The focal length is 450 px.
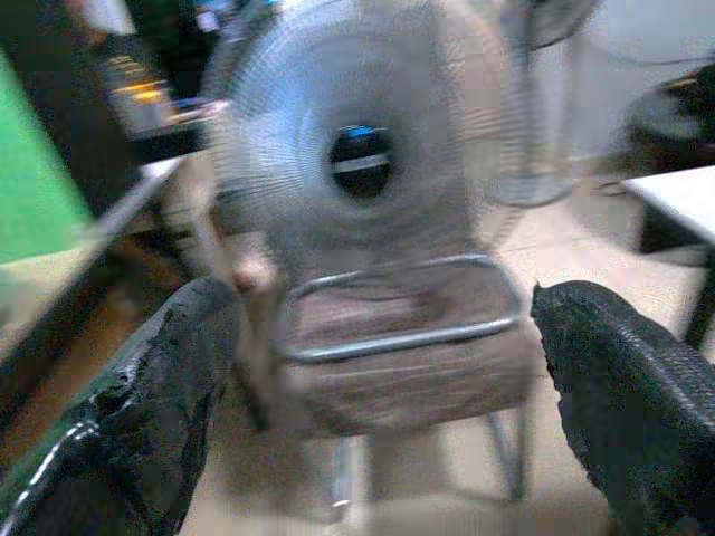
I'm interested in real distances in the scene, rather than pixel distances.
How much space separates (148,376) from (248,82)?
0.543 metres

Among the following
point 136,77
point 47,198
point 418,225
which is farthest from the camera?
point 136,77

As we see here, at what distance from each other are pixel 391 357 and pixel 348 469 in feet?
1.323

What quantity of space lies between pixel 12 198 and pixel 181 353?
529 mm

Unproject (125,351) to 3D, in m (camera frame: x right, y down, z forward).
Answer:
(-0.036, 0.013, 0.069)

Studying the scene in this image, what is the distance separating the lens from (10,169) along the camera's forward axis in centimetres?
45.8

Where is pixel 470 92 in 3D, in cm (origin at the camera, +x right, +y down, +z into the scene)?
(12.7, -19.3, 50.7)

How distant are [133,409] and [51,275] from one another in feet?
1.614

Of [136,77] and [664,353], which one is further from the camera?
[136,77]

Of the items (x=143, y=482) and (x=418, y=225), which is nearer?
(x=143, y=482)

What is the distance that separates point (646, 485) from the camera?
0.218ft

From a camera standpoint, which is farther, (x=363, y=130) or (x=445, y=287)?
(x=445, y=287)

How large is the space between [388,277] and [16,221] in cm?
53.0

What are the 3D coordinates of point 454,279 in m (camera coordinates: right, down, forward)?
(0.159, 0.027, 0.750)

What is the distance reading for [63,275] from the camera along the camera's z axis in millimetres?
459

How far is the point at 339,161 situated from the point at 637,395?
1.646 feet

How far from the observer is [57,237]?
499mm

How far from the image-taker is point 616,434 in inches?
2.85

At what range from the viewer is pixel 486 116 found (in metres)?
0.516

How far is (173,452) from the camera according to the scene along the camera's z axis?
69 mm

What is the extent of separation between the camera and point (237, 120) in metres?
0.564

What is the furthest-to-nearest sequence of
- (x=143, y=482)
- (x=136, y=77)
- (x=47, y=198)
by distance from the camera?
(x=136, y=77)
(x=47, y=198)
(x=143, y=482)

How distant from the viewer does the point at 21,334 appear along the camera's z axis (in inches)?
15.28
